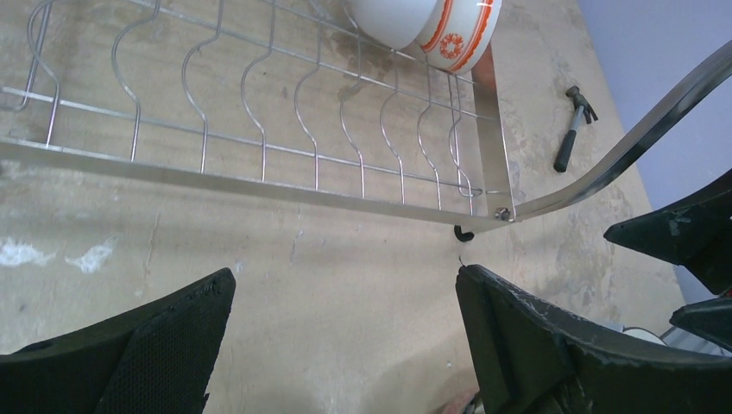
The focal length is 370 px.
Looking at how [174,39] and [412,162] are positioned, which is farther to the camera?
[412,162]

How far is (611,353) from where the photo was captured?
0.221 feet

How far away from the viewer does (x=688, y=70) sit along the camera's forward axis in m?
0.595

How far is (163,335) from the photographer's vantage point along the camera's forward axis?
98 mm

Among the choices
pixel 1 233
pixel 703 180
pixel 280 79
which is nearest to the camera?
pixel 1 233

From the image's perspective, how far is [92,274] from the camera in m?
0.227

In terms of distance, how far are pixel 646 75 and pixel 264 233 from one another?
2.336 feet

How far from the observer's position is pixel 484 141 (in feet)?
1.196

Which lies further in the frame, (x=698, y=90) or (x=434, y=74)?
(x=434, y=74)

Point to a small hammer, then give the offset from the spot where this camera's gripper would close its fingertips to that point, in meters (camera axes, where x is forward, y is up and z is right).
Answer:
(573, 129), offset (0.398, 0.145, 0.307)

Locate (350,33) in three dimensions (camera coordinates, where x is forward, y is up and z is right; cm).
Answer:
(38.0, 18.2, -2.1)

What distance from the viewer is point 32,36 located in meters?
0.241

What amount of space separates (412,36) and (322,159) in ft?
0.424

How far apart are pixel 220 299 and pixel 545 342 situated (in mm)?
107

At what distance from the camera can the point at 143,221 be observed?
248 mm

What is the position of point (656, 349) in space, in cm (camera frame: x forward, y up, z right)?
(7.0, -2.7, 5.4)

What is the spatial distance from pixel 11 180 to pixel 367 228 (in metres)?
0.243

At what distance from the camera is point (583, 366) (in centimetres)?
7.1
